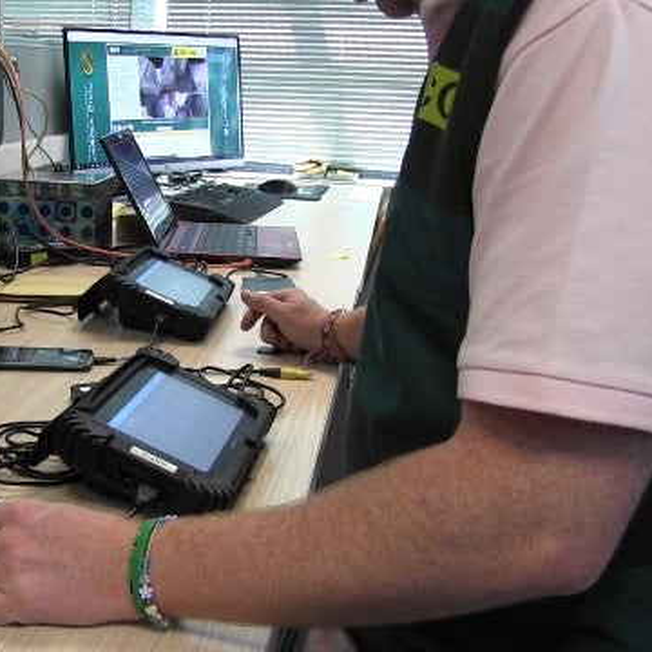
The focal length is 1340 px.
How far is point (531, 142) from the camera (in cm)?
114.9
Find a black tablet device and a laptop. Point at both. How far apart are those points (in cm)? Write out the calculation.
Black tablet device: at (162, 437), depth ≈ 148.1 cm
Laptop: at (191, 230), depth ≈ 267.4 cm
Offset in the image plane ≈ 31.9 cm
Depth offset = 267.4 - 148.1 = 119.3 cm
Total distance = √(offset in the image plane² + depth offset²) = √(31.9² + 119.3²) = 123.5 cm
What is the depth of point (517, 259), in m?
1.147
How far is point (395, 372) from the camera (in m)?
1.386
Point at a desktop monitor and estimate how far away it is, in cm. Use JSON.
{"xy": [154, 96], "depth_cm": 319.9}
